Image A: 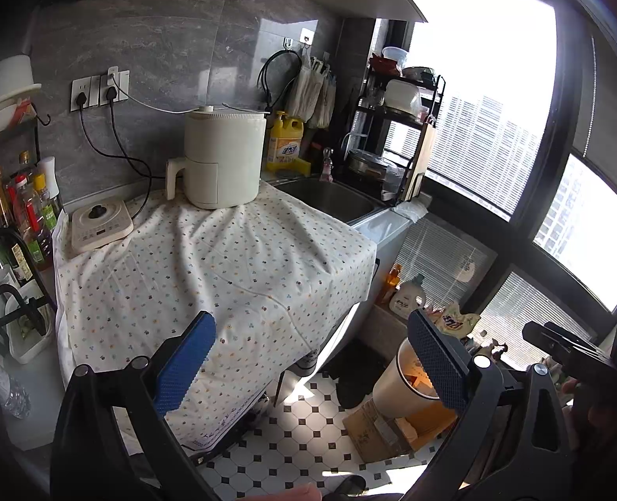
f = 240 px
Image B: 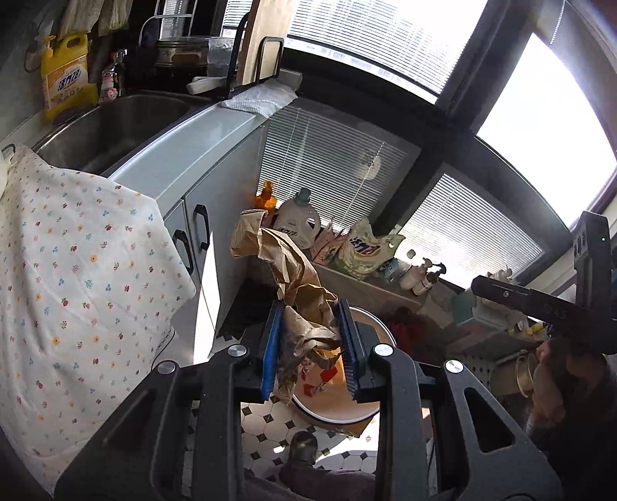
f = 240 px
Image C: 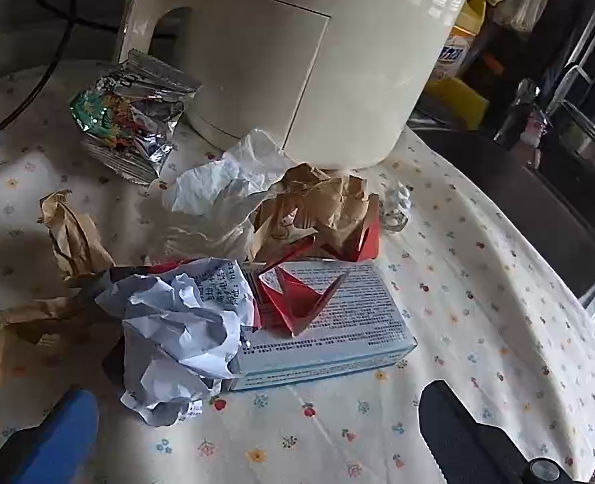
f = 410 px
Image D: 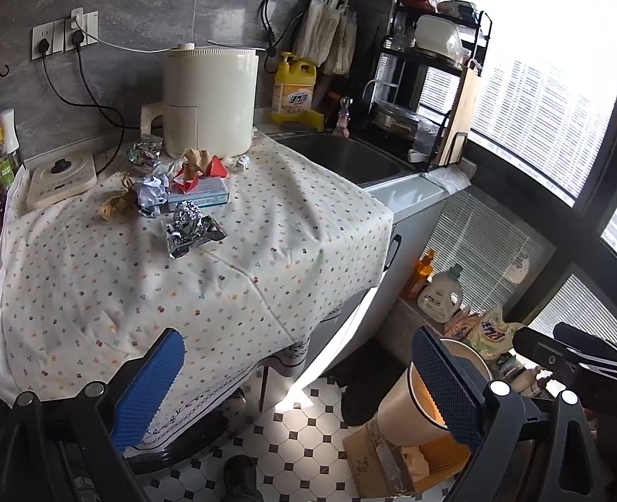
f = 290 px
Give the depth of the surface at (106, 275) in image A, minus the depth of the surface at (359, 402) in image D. -78.4 cm.
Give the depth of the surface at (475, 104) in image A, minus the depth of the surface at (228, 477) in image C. 53.2 cm.
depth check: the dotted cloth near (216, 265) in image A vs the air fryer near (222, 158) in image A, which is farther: The air fryer.
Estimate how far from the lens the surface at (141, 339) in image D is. About 28.0 cm.
